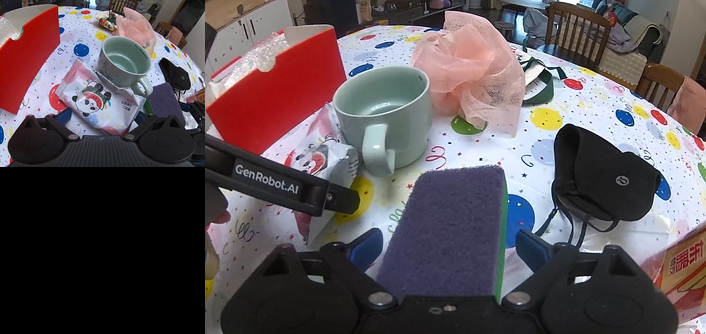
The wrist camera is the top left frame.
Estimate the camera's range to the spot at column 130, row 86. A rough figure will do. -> 0.14 m
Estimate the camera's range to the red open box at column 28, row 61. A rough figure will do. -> 0.13 m
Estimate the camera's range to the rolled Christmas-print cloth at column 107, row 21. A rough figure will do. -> 0.25 m
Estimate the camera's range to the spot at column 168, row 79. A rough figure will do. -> 0.23 m
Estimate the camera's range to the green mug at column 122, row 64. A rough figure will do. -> 0.19 m
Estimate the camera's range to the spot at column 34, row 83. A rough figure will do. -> 0.16 m
